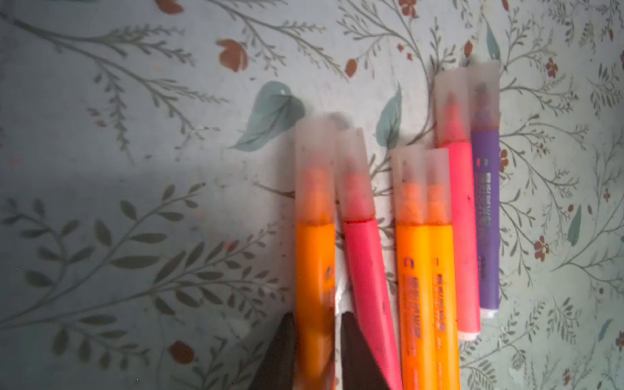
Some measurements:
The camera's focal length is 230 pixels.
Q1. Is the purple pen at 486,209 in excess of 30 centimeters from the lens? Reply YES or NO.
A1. NO.

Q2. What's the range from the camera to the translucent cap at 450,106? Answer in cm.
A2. The camera is 11.7 centimeters from the translucent cap at 450,106.

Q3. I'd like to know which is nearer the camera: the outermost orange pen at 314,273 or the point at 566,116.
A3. The nearer one is the outermost orange pen at 314,273.

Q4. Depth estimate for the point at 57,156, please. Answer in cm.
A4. That's 7.2 centimeters.

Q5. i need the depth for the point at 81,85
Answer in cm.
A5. 7.4 centimeters, roughly.

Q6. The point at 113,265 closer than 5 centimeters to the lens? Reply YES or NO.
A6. NO.

